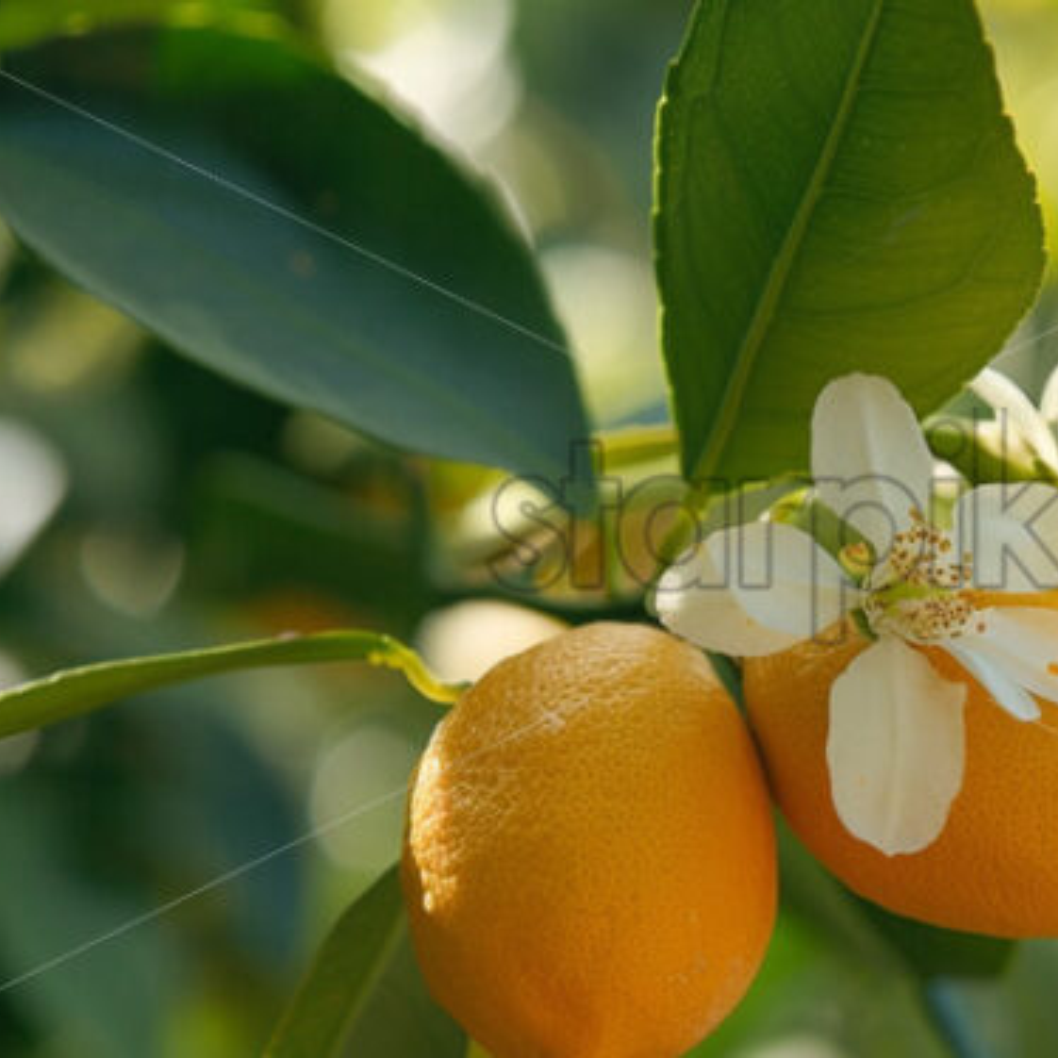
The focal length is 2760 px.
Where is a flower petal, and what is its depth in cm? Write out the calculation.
Position in the image: (895, 748)
Opposite edges: (892, 640), (895, 852)
Size in pixels = √((895 - 892)² + (852 - 640)²) = 212 px
Physical size ≈ 2.2 cm
Distance from the camera = focal length × physical size / size in pixels = 2760 × 2.2 / 212 = 28.6 cm
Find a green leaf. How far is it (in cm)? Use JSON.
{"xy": [275, 233], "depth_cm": 37.5}
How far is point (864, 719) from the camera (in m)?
0.291
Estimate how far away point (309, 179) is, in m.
0.388
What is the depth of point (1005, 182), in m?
0.297
